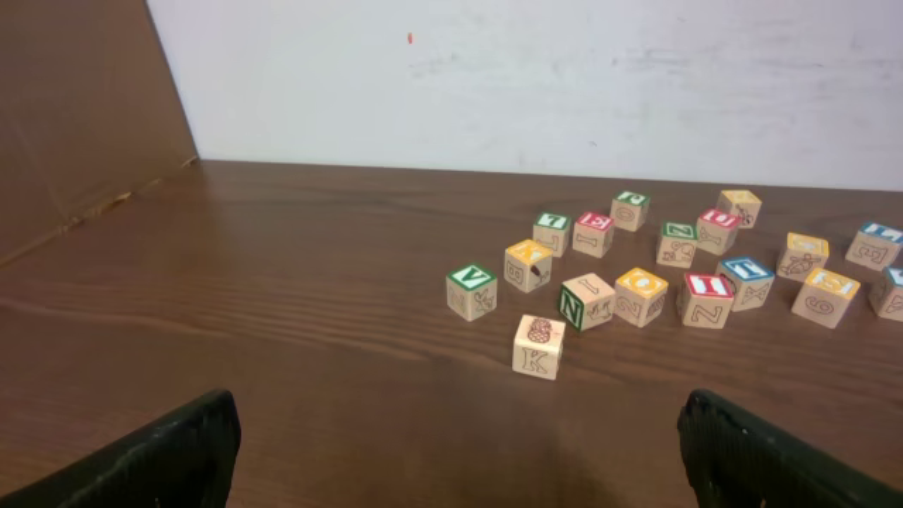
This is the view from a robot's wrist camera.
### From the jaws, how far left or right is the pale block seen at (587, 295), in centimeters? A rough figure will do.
right by 10 cm

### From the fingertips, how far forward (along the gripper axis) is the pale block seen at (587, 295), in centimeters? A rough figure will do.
about 22 cm

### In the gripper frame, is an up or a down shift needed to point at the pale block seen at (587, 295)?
down

